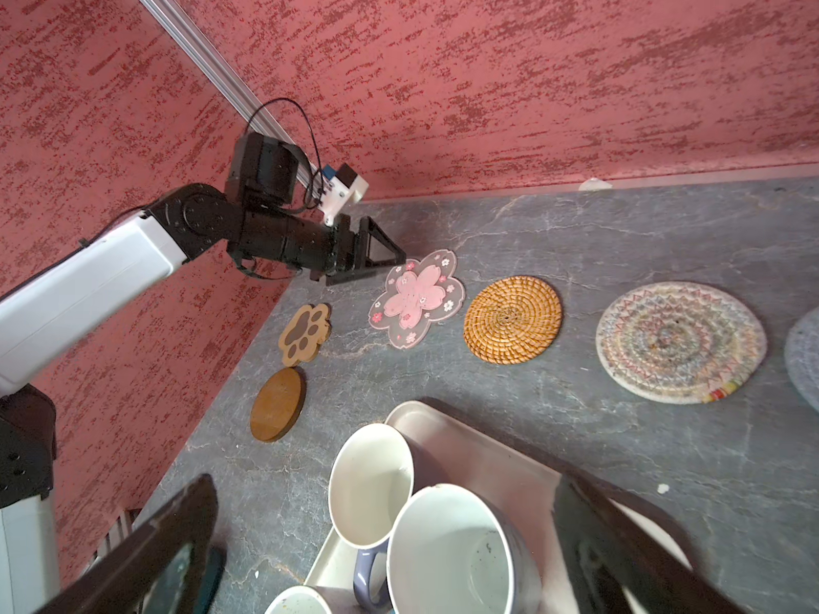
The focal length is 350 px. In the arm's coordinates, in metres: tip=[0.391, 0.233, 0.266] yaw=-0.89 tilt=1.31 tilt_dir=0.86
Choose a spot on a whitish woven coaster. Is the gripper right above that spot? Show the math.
Whitish woven coaster: at (678, 340)
Going straight down, the gripper lands at: (580, 597)
Gap right in the picture ≈ 0.136 m
Gap up in the picture ≈ 0.143 m
Picture right, in the arm's axes = (cos(yaw), sin(yaw)) = (cos(-0.89), sin(-0.89)) = (0.629, -0.777)
Picture up, in the arm's axes = (-sin(yaw), cos(yaw)) = (0.777, 0.629)
Move = gap right × picture right + gap up × picture up = 0.136 × (0.629, -0.777) + 0.143 × (0.777, 0.629) = (0.197, -0.016) m
Target = tip + move = (0.391, 0.233) + (0.197, -0.016) = (0.588, 0.217) m
Distance to move = √(0.197² + (-0.016)²) = 0.198 m
Lined up (within 0.02 m)? 0.198 ≥ 0.02, so no
